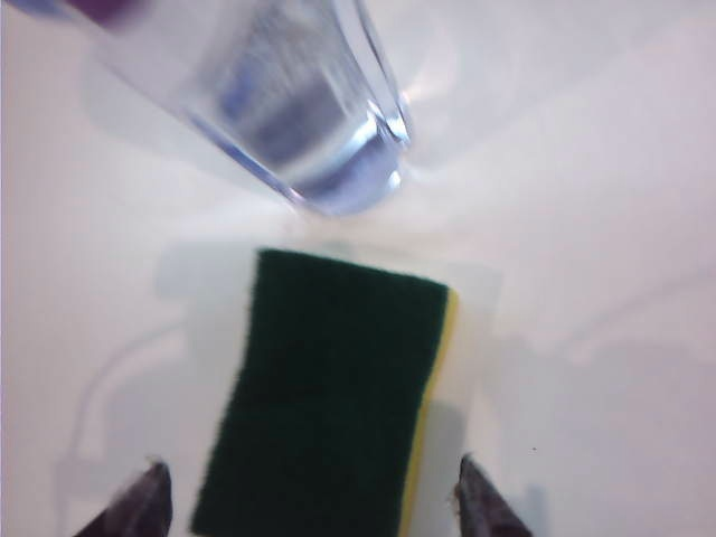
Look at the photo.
What's the forward offset of the sponge from the fingertips along the tool axis? Answer: 5.2 centimeters
